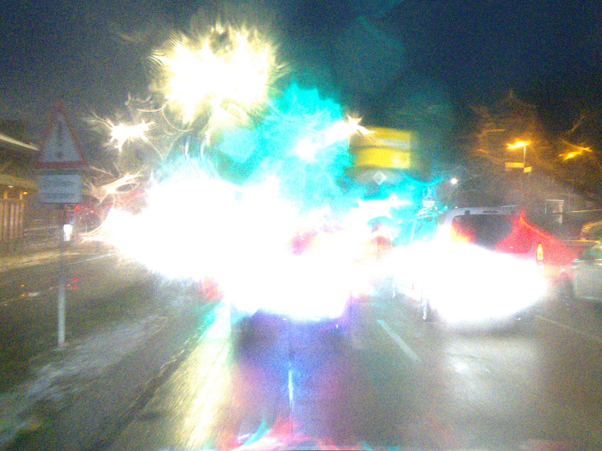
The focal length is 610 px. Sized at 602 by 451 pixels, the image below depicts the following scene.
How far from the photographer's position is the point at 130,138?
6.43 metres

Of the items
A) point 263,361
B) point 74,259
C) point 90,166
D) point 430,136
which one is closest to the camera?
point 90,166

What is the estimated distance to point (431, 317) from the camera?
8.84m

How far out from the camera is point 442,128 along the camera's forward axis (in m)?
32.1

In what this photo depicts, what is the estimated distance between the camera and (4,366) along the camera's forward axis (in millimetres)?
5944

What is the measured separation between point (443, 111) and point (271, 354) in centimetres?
2626

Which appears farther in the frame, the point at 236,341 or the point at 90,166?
the point at 236,341

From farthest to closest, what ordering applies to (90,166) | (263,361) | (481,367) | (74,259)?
1. (74,259)
2. (481,367)
3. (263,361)
4. (90,166)

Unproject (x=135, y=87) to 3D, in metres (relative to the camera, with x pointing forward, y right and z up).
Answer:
(6.39, -1.72, 1.37)

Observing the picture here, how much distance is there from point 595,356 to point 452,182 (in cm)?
2179

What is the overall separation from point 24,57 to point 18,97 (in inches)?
15.6

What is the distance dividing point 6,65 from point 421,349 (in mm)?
5796

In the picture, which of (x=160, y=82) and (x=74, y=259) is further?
(x=74, y=259)

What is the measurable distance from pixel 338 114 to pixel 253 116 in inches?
1679

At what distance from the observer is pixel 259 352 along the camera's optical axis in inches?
308

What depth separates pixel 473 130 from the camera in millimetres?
27976

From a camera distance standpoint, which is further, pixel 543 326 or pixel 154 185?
pixel 543 326

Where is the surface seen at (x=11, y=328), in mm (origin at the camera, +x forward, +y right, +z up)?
(8363, -3908, -1332)

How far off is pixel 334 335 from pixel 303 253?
3.58 ft

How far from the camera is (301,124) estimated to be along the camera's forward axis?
32.6 m

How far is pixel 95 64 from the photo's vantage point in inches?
245

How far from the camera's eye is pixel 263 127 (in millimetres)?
74584

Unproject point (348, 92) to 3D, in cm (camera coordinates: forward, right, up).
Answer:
(3228, 252, 677)
